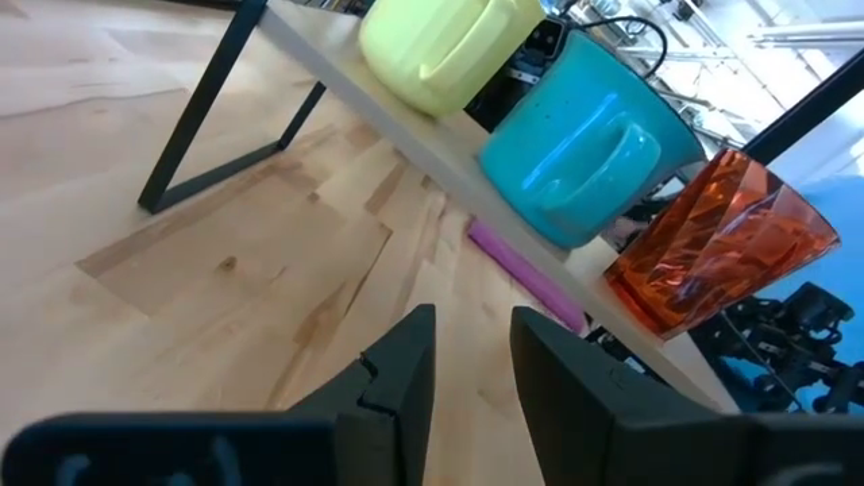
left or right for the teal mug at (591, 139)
Right.
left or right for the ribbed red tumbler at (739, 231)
Right.
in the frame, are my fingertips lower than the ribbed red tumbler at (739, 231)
Yes.
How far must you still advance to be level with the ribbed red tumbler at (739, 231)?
166 mm.
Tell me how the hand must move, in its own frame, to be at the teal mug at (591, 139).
80 mm right, 27 mm up and 164 mm forward.
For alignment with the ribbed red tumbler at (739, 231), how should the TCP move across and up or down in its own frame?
182 mm right and 29 mm down.
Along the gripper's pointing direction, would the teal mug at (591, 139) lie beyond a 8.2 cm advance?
Yes.
